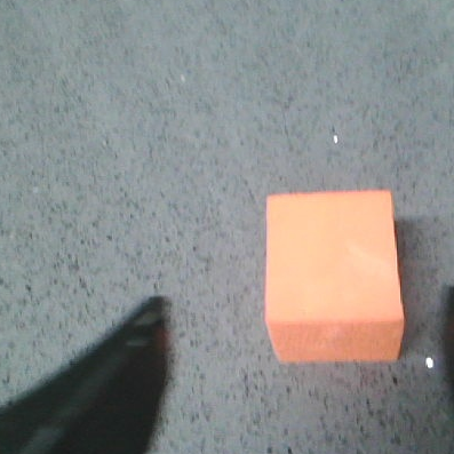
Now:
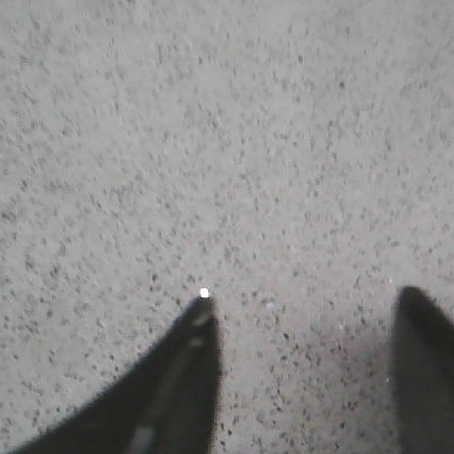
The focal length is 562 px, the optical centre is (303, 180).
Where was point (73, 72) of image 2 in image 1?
hidden
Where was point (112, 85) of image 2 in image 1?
[198, 427]
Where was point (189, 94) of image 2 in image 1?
[278, 435]
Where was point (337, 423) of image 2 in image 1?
out of view
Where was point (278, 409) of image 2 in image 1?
out of view
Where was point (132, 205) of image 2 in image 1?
out of view
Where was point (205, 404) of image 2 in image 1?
on the gripper
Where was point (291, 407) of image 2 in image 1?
out of view
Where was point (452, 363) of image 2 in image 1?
on the gripper
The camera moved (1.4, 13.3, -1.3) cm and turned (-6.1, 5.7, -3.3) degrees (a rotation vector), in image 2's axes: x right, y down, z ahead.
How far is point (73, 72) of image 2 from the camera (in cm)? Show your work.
Same point in image 1: hidden, so can't triangulate
Depth by eye ≈ 28.8 cm
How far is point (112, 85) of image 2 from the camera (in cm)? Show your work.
Same point in image 1: (198, 427)
Lens distortion: small
Without the rotation = (198, 427) rotated by (6.1, -5.7, 3.3) degrees = (132, 356)
Disparity in y = 356 - 85 = 271 px
Pixels from centre = 356 - 180 = 176 px
Depth = (focal length × move down - pixels from centre × move ahead) / disparity = (562 × 13.3 - 176 × (-1.3)) / 271 = (7474.6 - (-228.8)) / 271 = 7703.4 / 271 = 28.4 cm
